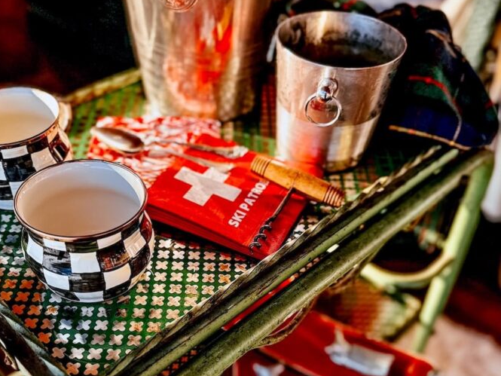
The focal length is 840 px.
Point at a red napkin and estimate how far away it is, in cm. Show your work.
Position in the image: (203, 184)
Endpoints: (100, 120), (286, 236)
Apparent size = √((286 - 100)² + (236 - 120)²) = 219 px
True size ≈ 20.0 cm
Depth = focal length × true size / apparent size = 840 × 20.0 / 219 = 76.7 cm
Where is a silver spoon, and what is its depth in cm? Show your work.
Position in the image: (138, 145)
Endpoints: (90, 130), (246, 152)
Apparent size = √((246 - 90)² + (152 - 130)²) = 158 px
True size ≈ 15.3 cm
Depth = focal length × true size / apparent size = 840 × 15.3 / 158 = 81.3 cm
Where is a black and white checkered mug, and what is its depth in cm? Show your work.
Position in the image: (86, 228)
Endpoints: (55, 166), (118, 296)
Apparent size = √((118 - 55)² + (296 - 166)²) = 144 px
True size ≈ 11.8 cm
Depth = focal length × true size / apparent size = 840 × 11.8 / 144 = 68.8 cm
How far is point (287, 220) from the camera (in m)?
0.75
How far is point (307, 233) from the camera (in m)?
0.74
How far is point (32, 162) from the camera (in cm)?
73.0
